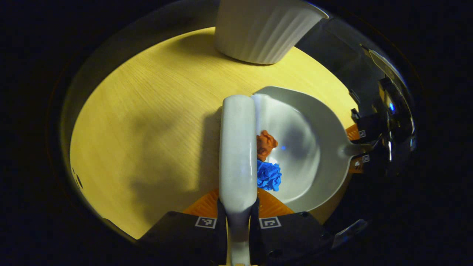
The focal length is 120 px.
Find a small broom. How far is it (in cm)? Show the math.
Position in the image: (238, 147)
Opposite edges: (218, 180), (255, 180)
Apparent size = 255 - 218 = 37 px
Physical size ≈ 3.5 cm
Distance from the camera = focal length * physical size / apparent size = 120 * 3.5 / 37 = 11.4 cm
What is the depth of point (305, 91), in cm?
21.2
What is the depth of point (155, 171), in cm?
14.3
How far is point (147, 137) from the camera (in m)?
0.151
